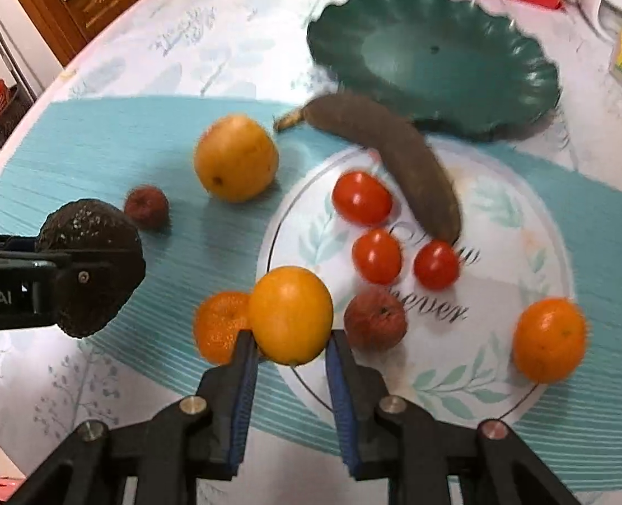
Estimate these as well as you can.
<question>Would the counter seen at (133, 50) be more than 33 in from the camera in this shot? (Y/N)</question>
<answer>N</answer>
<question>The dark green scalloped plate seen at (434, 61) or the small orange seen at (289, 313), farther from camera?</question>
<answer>the dark green scalloped plate</answer>
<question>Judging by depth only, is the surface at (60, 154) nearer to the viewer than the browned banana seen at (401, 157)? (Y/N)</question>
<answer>N</answer>
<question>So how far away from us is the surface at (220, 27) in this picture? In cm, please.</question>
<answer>34.3 cm</answer>
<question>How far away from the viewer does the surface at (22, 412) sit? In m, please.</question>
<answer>0.174 m</answer>
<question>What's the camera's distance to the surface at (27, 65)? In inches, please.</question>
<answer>36.5 in</answer>
